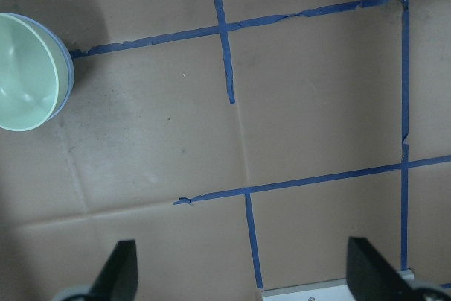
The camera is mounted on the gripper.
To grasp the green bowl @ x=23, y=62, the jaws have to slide left.
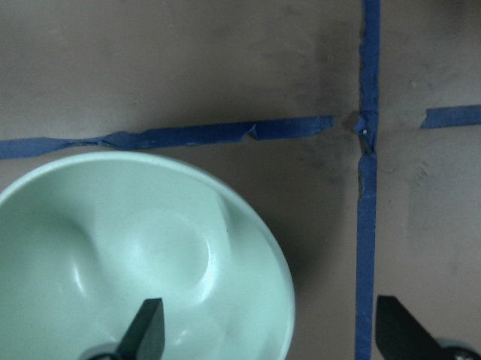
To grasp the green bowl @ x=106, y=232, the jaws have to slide left.
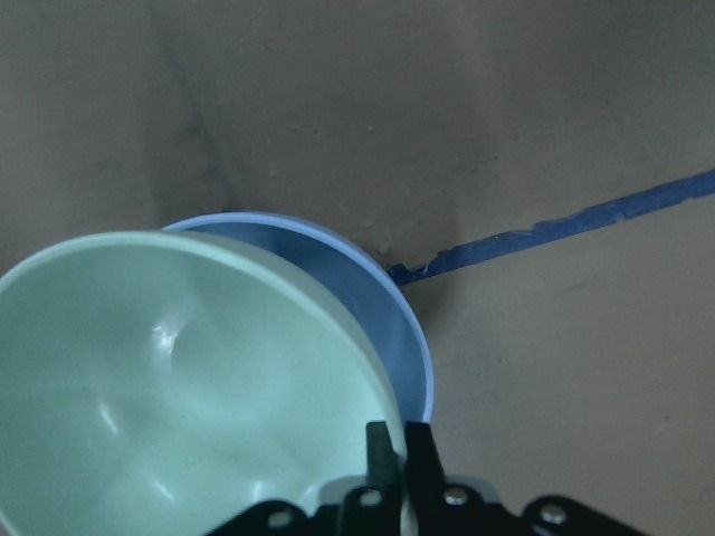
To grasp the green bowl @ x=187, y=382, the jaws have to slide left.
